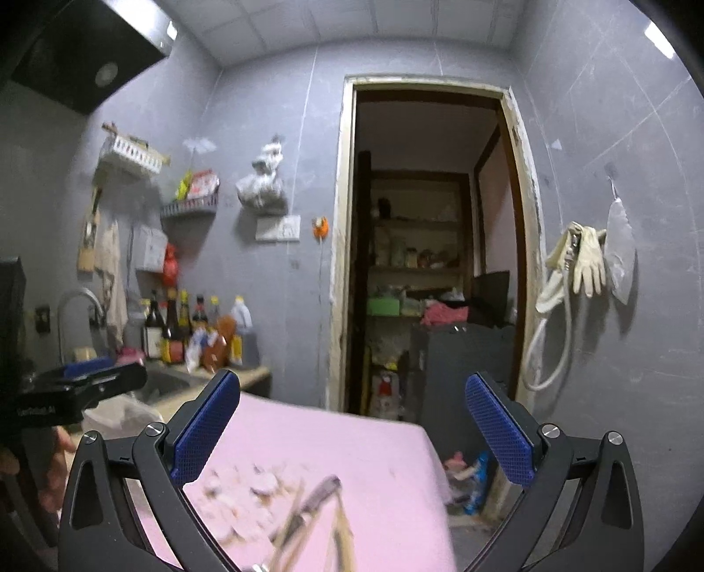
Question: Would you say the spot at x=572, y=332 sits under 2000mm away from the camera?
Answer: yes

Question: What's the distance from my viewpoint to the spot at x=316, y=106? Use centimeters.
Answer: Its depth is about 93.5cm.

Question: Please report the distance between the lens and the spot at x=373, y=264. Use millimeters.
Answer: The spot at x=373, y=264 sits about 2168mm away.

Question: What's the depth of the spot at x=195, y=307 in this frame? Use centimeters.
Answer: It's about 98.4cm away.

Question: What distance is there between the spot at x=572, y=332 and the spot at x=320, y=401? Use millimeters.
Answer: I get 917mm.

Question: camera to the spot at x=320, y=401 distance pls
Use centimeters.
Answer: About 90.2cm.

